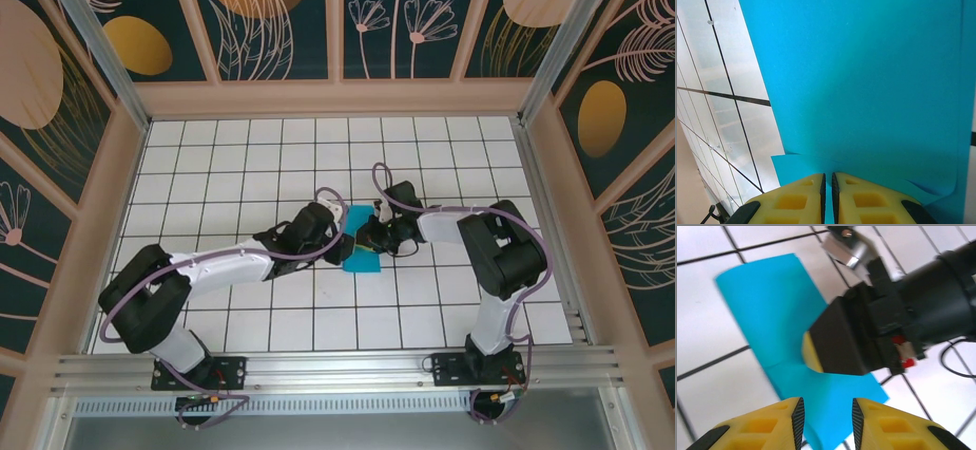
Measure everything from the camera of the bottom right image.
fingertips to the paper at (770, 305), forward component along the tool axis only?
~11.4 cm

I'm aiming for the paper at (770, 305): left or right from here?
left

